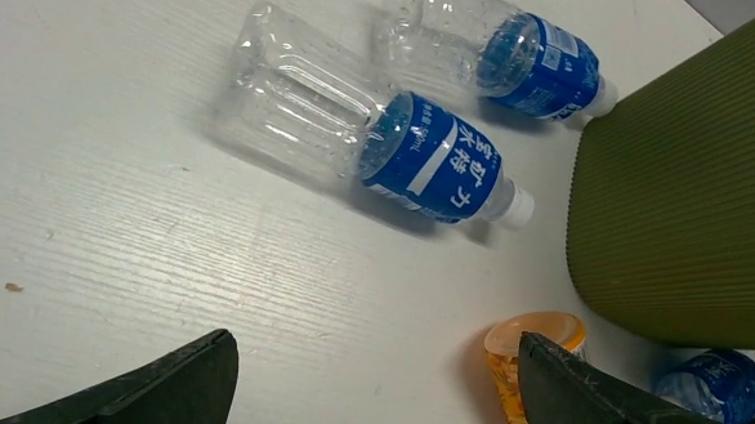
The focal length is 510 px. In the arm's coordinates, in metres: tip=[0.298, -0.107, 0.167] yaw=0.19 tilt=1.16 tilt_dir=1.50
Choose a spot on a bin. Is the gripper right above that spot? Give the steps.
Bin: pixel (700, 202)
Going straight down, the gripper lands at: (243, 364)
Error right in the picture ≈ 0.247 m
Error up in the picture ≈ 0.103 m
Picture right, in the arm's axes = (cos(yaw), sin(yaw)) = (cos(0.19), sin(0.19)) = (0.982, 0.189)
Picture up, in the arm's axes = (-sin(yaw), cos(yaw)) = (-0.189, 0.982)
Move = error right * picture right + error up * picture up = 0.247 * (0.982, 0.189) + 0.103 * (-0.189, 0.982) = (0.223, 0.148) m
New position = tip + move = (0.298, -0.107) + (0.223, 0.148) = (0.521, 0.041) m
Length of the move = sqrt(0.223^2 + 0.148^2) = 0.268 m
Lined up (within 0.02 m)? 0.268 >= 0.02, so no
